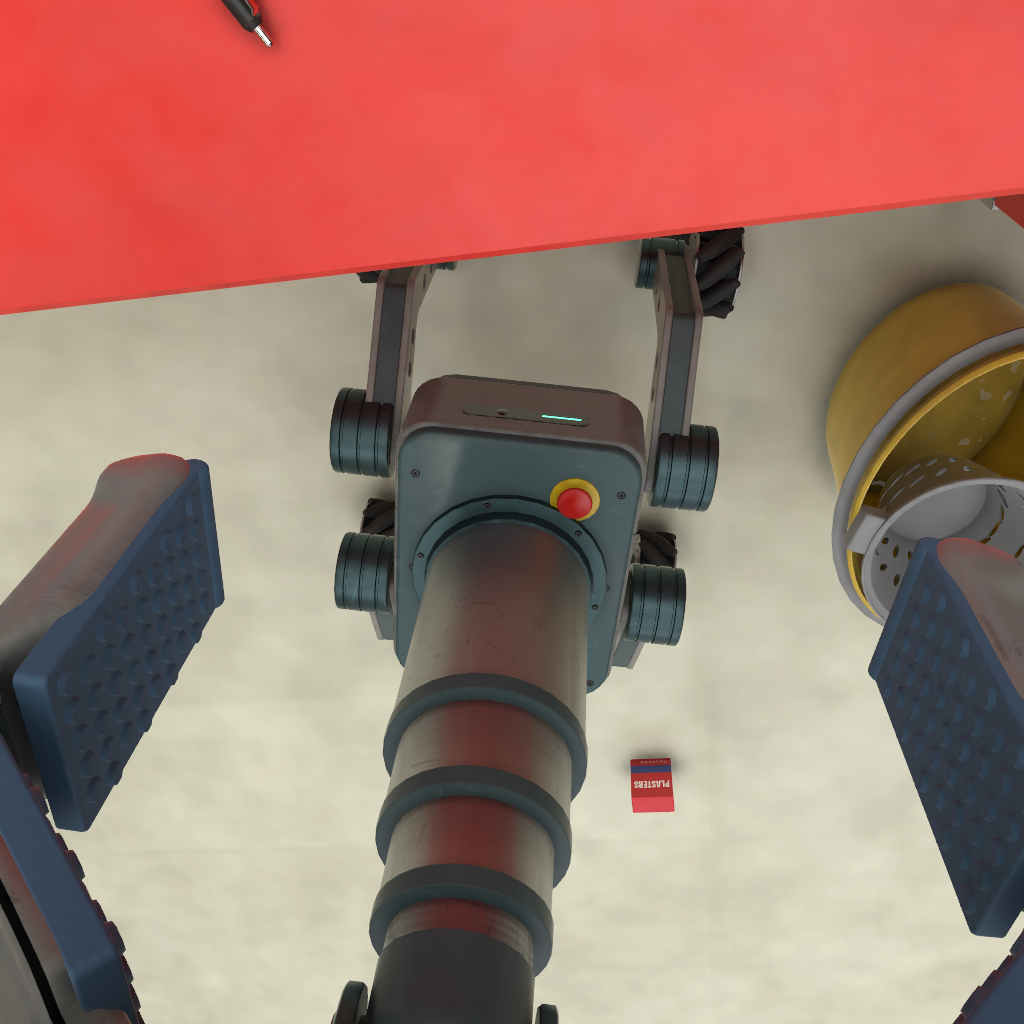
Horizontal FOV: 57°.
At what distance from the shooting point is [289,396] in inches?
51.88

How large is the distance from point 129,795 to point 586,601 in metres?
1.315

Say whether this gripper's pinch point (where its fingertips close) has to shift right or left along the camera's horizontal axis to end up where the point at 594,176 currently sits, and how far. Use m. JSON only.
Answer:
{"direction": "right", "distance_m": 0.033}

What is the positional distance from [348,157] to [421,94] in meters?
0.046

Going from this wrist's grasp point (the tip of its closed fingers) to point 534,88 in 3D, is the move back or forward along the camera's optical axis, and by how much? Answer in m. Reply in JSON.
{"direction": "forward", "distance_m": 0.289}

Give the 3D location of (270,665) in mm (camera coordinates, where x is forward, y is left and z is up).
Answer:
(1605, 409, -260)

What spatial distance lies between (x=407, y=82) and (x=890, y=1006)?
2175 mm

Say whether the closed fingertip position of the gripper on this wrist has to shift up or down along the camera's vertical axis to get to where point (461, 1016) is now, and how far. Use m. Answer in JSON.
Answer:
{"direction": "down", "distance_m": 0.277}

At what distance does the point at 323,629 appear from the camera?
5.087ft

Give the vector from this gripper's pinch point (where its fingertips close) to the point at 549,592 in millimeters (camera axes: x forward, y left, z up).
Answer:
(693, -27, -63)

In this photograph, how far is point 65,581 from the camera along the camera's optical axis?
0.345 feet

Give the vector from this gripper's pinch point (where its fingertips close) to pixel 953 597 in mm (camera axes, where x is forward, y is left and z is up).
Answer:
(-19, -49, -3)

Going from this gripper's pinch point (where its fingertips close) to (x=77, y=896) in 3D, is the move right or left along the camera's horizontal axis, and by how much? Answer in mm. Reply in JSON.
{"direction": "left", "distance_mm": 40}

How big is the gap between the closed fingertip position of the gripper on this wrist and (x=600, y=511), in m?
0.774

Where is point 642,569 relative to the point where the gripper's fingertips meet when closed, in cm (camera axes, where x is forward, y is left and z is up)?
(93.5, -14.2, -5.8)

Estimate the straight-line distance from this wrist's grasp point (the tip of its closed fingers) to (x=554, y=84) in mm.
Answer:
350

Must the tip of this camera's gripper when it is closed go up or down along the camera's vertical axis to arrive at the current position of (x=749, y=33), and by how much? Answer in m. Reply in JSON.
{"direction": "up", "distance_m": 0.213}

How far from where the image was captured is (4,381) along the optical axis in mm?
1343

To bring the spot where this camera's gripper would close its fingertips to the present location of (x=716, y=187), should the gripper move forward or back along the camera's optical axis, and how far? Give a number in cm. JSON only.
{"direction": "forward", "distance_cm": 30.6}

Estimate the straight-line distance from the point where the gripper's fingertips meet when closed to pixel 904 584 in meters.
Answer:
0.048
